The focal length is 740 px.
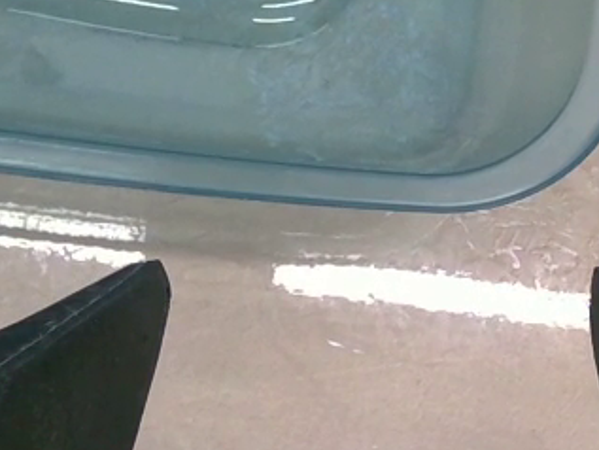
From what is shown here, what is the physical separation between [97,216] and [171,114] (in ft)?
0.156

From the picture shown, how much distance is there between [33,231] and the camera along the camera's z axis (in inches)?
11.26

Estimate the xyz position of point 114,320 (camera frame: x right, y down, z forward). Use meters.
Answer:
(-0.030, 0.016, 0.131)

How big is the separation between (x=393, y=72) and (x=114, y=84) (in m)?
0.113

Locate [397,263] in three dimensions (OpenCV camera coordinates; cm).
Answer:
(4.0, 1.6, 29.8)

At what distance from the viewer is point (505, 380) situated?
0.970ft

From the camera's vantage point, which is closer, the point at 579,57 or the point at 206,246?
the point at 579,57

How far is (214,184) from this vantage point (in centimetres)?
21.7

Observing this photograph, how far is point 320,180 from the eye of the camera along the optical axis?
0.222 metres

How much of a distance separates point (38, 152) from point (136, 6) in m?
0.112

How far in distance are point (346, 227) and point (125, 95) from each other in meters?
0.101

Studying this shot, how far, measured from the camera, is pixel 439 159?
307 millimetres

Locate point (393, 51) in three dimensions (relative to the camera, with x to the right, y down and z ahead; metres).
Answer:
(0.041, -0.075, 0.313)

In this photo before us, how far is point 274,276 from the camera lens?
292mm

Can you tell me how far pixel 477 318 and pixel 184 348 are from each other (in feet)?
0.377

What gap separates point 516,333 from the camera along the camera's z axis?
0.299 metres

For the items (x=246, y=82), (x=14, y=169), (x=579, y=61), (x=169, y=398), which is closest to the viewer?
(x=14, y=169)

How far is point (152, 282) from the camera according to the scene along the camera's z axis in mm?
148

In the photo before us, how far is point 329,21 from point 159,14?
69 mm

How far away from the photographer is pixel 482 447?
0.291 metres

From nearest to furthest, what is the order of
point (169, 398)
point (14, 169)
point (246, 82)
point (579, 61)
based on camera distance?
point (14, 169) < point (579, 61) < point (169, 398) < point (246, 82)

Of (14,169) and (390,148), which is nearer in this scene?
(14,169)

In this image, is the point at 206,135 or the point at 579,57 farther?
the point at 206,135
